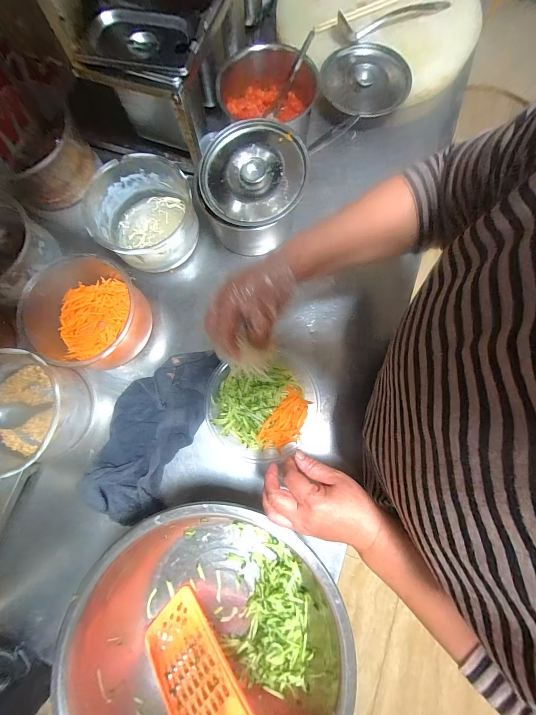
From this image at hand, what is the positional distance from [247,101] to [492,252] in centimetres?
59.0

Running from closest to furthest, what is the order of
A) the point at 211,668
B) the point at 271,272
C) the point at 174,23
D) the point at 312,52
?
the point at 271,272, the point at 211,668, the point at 174,23, the point at 312,52

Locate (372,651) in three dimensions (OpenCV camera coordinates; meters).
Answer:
(0.425, 1.191, 1.168)

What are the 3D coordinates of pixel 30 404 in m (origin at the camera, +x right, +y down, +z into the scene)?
(-0.403, 0.081, 0.490)

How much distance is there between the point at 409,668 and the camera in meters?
1.167

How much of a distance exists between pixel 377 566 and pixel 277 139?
23.49 inches

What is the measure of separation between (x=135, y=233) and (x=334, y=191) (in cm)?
39.6

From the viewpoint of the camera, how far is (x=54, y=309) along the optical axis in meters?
0.535

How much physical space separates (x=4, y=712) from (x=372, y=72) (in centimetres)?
123.0

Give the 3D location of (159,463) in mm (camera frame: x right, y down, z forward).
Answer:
(-176, 171, 468)

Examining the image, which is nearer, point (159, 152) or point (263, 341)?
point (263, 341)

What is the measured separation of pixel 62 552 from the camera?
56.3cm

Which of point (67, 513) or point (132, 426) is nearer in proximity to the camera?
point (132, 426)

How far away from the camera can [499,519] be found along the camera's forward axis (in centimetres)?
17.1

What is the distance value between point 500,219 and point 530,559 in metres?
0.210

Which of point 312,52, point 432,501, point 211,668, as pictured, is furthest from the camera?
point 312,52

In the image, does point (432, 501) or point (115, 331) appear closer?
point (432, 501)

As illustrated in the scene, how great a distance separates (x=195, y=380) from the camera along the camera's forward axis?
472 millimetres

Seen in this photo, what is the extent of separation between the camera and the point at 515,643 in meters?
0.169

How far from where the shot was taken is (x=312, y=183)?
22.16 inches

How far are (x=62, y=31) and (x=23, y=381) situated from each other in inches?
20.72

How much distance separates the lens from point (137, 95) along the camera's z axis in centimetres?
47.4

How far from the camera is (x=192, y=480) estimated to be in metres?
0.477
